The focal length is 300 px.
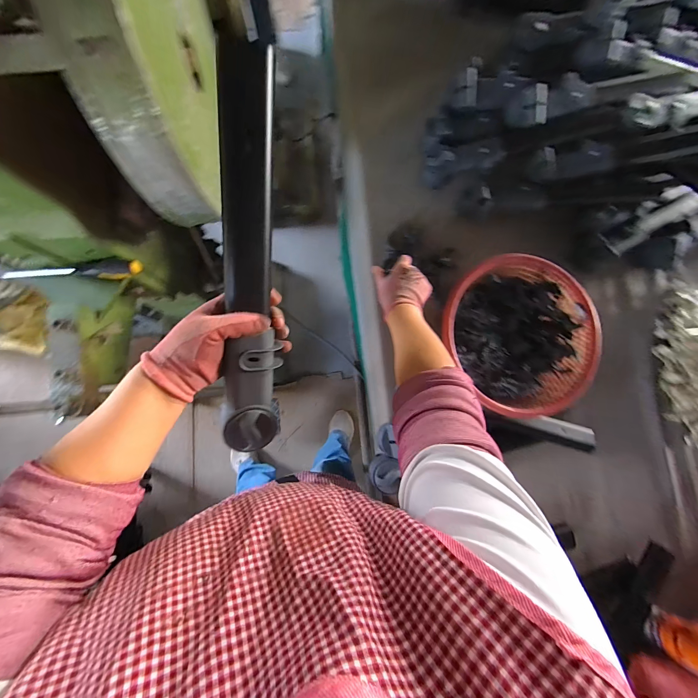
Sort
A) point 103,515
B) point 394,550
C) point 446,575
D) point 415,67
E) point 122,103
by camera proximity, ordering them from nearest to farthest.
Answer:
point 446,575, point 394,550, point 103,515, point 122,103, point 415,67

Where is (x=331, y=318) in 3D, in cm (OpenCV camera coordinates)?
(-7.7, -13.8, 135.7)

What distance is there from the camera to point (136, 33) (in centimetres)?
27.7

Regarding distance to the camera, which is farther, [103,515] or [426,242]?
[426,242]

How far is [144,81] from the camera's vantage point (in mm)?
297

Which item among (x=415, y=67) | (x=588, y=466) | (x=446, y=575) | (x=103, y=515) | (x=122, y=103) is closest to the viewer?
(x=446, y=575)

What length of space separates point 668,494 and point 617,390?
238mm

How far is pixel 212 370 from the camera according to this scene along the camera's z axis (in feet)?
1.053

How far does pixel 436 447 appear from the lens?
28.2cm

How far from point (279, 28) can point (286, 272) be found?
135.1 centimetres

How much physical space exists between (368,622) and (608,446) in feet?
2.670

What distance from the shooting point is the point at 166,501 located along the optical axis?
1215mm

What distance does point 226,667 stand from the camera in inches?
6.82

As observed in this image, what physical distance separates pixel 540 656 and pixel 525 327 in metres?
0.573

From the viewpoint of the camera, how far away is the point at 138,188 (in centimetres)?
37.6

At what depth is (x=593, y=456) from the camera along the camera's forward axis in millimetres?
608

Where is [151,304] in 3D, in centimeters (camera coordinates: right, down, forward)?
(-45.2, -10.1, 68.8)

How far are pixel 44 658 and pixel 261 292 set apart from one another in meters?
0.303

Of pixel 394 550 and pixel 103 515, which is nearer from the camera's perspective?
pixel 394 550

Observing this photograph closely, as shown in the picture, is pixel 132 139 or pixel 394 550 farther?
pixel 132 139

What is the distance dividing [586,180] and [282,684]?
0.886 metres

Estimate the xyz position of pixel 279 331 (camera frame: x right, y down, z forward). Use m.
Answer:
(-0.081, -0.020, 0.351)

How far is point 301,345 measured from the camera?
138.4 cm
